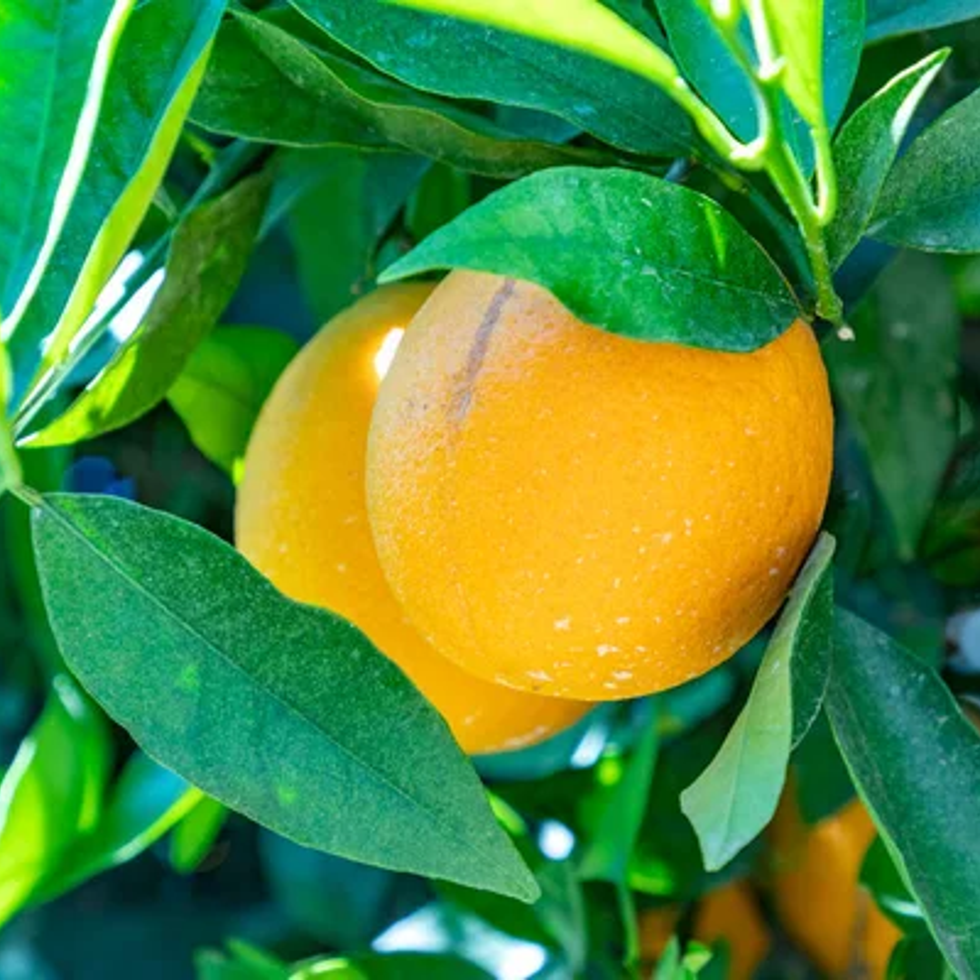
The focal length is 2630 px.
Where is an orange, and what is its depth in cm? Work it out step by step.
Location: (336, 523)
Opposite edges: (292, 366), (464, 748)
Span in pixels = √((464 − 292)² + (748 − 366)²) = 419 px
Physical span ≈ 7.1 cm
Depth = focal length × physical span ÷ span in pixels = 2630 × 7.1 ÷ 419 = 44.6 cm
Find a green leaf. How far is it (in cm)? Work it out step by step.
Location: (260, 697)
Opposite edges: (35, 525), (530, 897)
Span in pixels = √((530 − 35)² + (897 − 525)²) = 619 px
Physical span ≈ 9.3 cm
Depth = focal length × physical span ÷ span in pixels = 2630 × 9.3 ÷ 619 = 39.5 cm
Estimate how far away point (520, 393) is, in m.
0.390
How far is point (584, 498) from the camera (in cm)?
38.8
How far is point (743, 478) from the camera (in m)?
0.393
